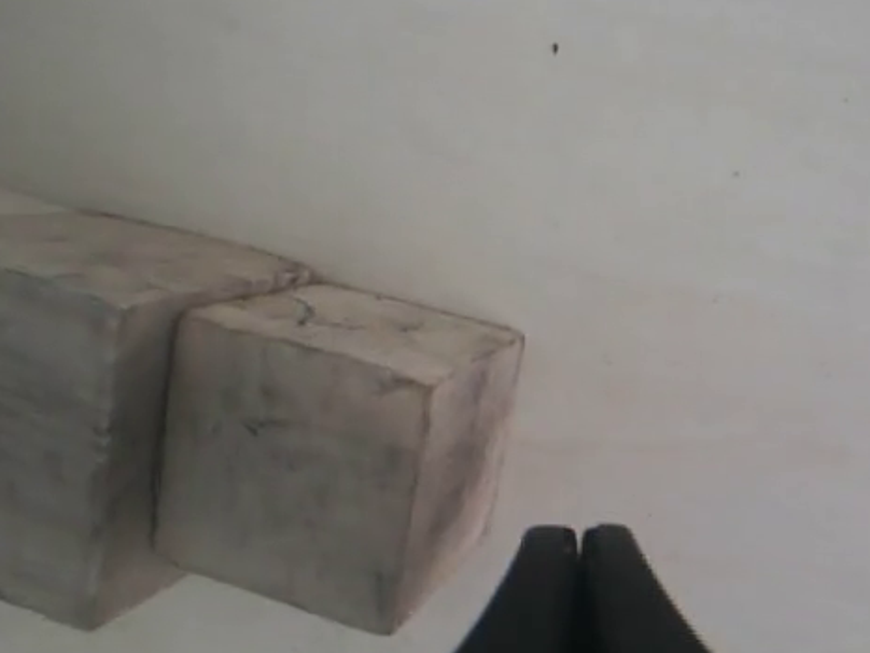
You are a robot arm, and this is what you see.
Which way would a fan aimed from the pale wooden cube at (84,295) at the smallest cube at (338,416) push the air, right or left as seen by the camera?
right

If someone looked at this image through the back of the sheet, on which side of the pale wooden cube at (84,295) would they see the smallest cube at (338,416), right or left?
left

